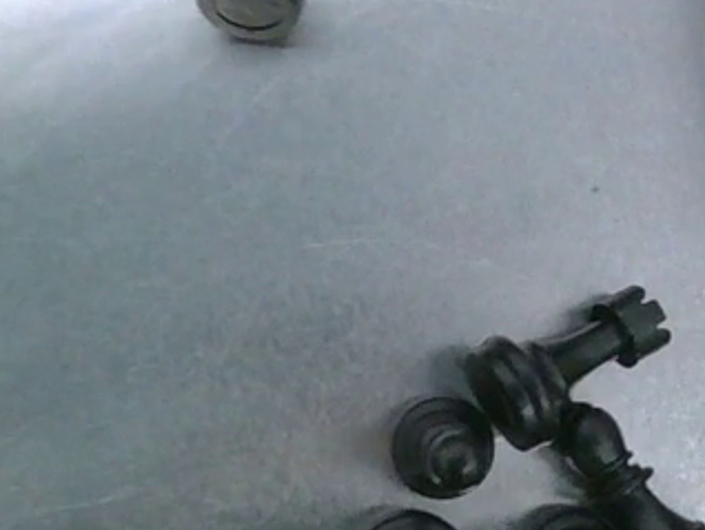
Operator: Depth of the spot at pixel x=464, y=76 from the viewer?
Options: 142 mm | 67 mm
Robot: 142 mm
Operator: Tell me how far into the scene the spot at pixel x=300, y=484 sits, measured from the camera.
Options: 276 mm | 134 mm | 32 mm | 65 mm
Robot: 134 mm
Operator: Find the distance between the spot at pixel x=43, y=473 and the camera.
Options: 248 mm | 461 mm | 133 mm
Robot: 133 mm
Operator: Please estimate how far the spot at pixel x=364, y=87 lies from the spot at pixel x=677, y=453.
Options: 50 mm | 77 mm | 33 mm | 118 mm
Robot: 77 mm
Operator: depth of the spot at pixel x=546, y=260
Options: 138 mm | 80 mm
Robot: 138 mm
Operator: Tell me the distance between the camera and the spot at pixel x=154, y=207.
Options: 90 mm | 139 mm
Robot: 139 mm
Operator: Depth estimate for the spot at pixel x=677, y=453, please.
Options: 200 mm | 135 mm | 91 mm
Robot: 135 mm
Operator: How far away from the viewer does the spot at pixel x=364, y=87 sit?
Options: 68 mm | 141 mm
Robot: 141 mm
